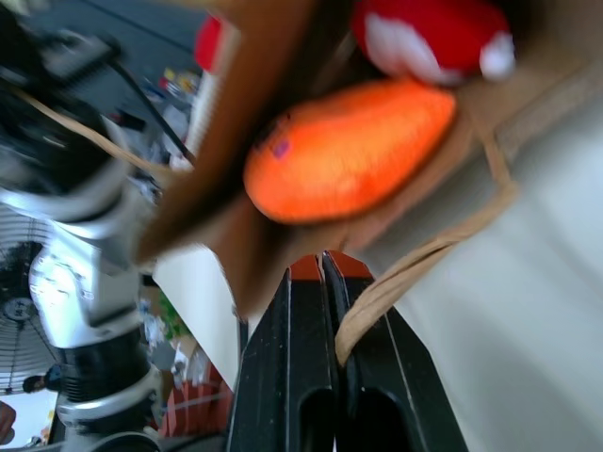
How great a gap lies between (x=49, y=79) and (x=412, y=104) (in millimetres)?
162

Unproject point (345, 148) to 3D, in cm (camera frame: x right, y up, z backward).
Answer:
(2.1, 3.3, -16.0)

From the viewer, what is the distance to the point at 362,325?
6.2 centimetres

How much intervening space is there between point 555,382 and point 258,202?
0.143 m

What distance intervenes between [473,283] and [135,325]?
221 mm

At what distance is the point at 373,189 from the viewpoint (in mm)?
158

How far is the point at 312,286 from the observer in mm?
73

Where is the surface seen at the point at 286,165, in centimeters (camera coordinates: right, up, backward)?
(-0.4, 2.7, -16.9)

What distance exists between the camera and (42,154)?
6.49 inches

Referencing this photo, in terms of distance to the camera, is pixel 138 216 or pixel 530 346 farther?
pixel 138 216

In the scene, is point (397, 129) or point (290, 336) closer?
point (290, 336)

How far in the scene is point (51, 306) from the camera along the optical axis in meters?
0.240

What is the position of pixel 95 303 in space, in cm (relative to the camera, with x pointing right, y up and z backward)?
(-13.1, -5.2, -24.3)

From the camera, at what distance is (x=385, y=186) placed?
159mm

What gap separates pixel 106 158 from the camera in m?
0.186

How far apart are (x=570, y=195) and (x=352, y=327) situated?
134 millimetres

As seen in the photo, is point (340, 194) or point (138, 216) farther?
point (138, 216)

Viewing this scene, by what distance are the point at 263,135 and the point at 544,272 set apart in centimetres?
14.1

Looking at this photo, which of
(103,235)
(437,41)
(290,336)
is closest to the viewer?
(290,336)

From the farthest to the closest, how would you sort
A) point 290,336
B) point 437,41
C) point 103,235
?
point 103,235 > point 437,41 > point 290,336

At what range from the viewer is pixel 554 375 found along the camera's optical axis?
0.143 metres

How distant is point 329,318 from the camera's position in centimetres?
6.5
